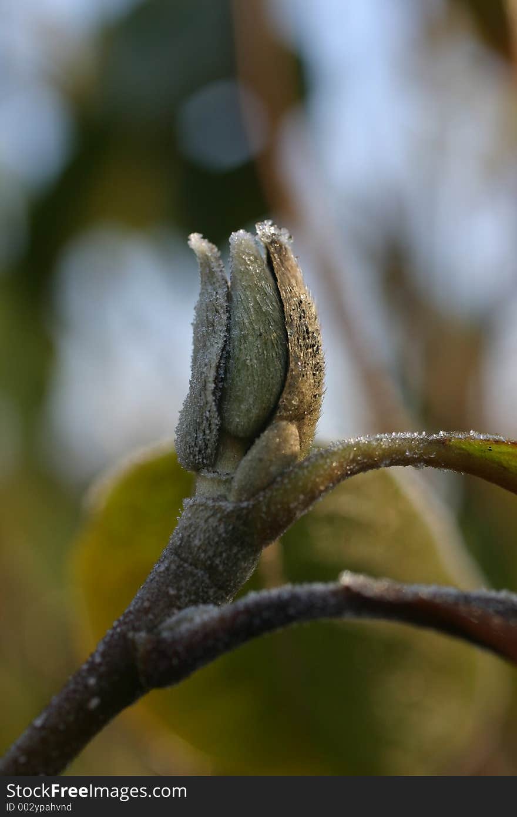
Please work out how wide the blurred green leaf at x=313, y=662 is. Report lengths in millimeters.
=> 43 mm
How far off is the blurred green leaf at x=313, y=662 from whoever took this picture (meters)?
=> 0.164 m
